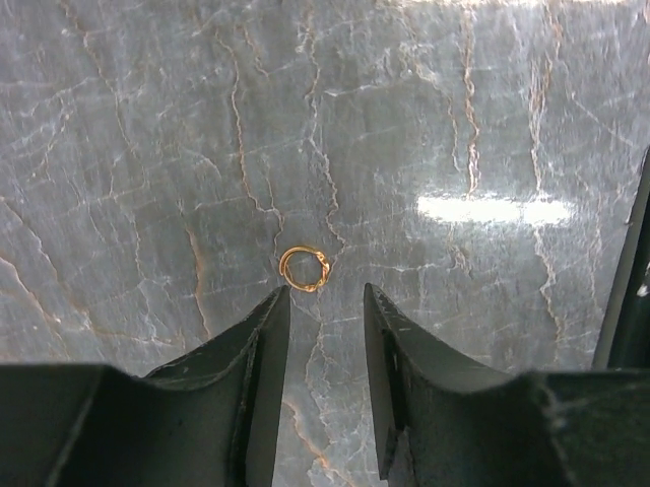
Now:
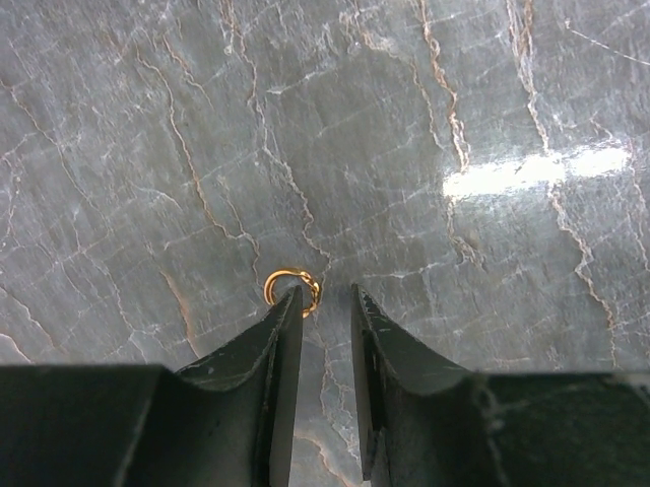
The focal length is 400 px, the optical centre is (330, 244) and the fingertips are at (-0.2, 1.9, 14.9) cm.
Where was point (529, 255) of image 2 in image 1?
[508, 270]
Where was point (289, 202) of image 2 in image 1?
[321, 189]
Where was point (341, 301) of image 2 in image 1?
[346, 284]
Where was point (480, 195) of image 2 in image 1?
[480, 214]
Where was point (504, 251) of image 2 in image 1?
[489, 263]
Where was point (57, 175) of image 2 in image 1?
[108, 121]
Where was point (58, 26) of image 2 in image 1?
out of view
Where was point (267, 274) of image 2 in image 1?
[286, 248]
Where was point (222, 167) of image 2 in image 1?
[268, 147]
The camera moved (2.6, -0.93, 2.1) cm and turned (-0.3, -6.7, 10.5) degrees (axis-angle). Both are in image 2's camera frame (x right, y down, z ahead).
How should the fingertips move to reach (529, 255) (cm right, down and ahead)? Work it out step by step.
In image 1: (508, 270)
Lens distortion: small
With the camera's turn undone = (508, 270) rotated by (0.3, 6.7, -10.5) degrees = (569, 230)
Shift in x = 569 - 529 = 40 px
Pixels from centre = 569 - 330 = 239 px
Depth = (focal length · move right - pixels from centre · move ahead) / shift = (400 · 2.6 - 239 · 2.1) / 40 = (1040 - 501.9) / 40 = 538.1 / 40 = 13.5 cm
Right of the camera = (x - centre x) · depth / focal length = (529 - 330) · 13.5 / 400 = 6.7 cm
Down from the camera = (y - centre y) · depth / focal length = (255 - 244) · 13.5 / 400 = 0.4 cm
From the fingertips = (right, down, depth) - fingertips = (6.7, 0.4, 13.5) - (-0.2, 1.9, 14.9) = (6.9, -1.5, -1.4) cm
Between the fingers? no
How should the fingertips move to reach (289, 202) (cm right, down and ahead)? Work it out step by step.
In image 1: (321, 189)
Lens distortion: small
With the camera's turn undone = (321, 189) rotated by (0.3, 6.7, -10.5) degrees = (358, 185)
Shift in x = 358 - 289 = 69 px
Pixels from centre = 358 - 330 = 28 px
Depth = (focal length · move right - pixels from centre · move ahead) / shift = (400 · 2.6 - 28 · 2.1) / 69 = (1040 - 58.8) / 69 = 981.2 / 69 = 14.2 cm
Right of the camera = (x - centre x) · depth / focal length = (289 - 330) · 14.2 / 400 = -1.5 cm
Down from the camera = (y - centre y) · depth / focal length = (202 - 244) · 14.2 / 400 = -1.5 cm
From the fingertips = (right, down, depth) - fingertips = (-1.5, -1.5, 14.2) - (-0.2, 1.9, 14.9) = (-1.3, -3.4, -0.7) cm
Between the fingers? no
